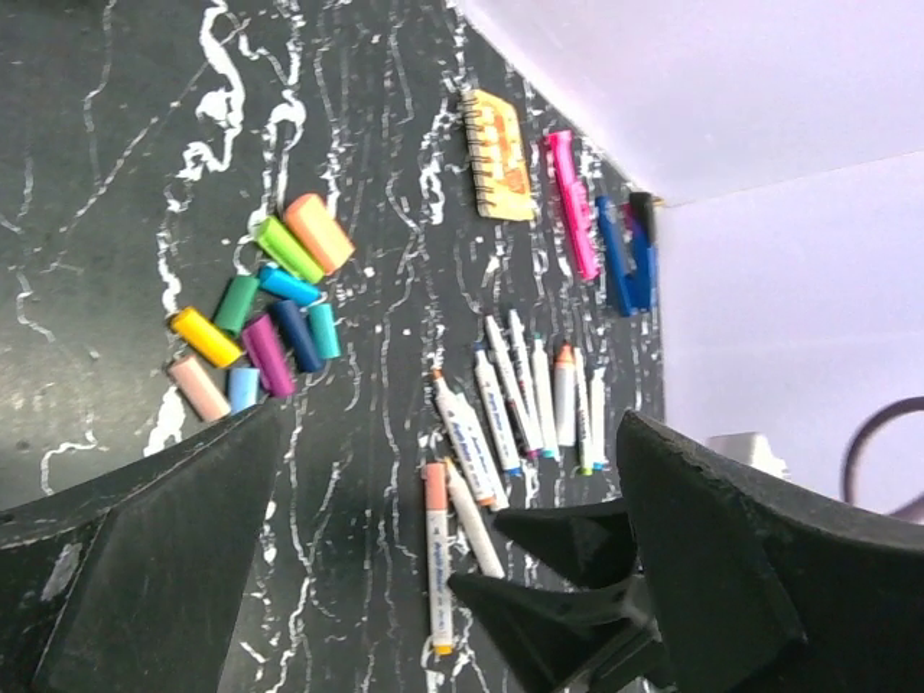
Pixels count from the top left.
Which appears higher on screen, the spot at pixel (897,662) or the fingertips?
The fingertips.
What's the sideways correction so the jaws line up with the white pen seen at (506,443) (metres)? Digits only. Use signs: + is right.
0.043
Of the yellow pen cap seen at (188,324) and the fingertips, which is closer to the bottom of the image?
The fingertips.
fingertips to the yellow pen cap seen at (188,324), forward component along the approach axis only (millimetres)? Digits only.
87
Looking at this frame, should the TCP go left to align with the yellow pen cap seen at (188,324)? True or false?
True.
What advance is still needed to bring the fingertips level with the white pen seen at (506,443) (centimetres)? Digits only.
15.0
